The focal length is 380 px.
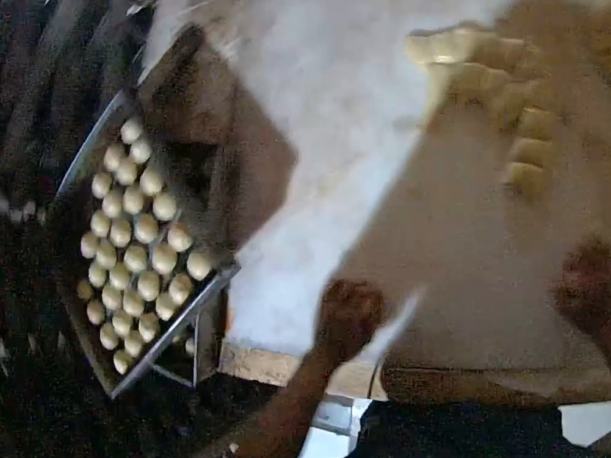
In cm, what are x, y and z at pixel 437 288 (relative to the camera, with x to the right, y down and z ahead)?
(18.5, 8.7, 50.5)

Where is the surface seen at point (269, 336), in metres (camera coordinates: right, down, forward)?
(-0.062, 0.172, 0.590)

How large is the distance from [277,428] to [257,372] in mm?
145

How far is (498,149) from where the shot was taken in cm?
46.6

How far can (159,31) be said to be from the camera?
748 millimetres

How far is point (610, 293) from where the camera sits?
363 mm

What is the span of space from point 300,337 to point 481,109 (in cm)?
44.0

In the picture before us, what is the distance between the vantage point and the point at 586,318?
1.283 feet

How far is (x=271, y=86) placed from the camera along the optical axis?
62.3 centimetres

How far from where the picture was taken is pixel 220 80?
0.667 metres

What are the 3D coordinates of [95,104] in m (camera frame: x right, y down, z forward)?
(-0.460, -0.249, 0.682)

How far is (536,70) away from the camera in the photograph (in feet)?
1.389

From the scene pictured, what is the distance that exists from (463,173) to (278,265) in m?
0.315

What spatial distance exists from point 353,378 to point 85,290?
0.555 m

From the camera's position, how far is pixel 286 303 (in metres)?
0.585

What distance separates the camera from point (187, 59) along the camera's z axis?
2.327 feet

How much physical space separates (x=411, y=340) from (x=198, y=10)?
30.88 inches
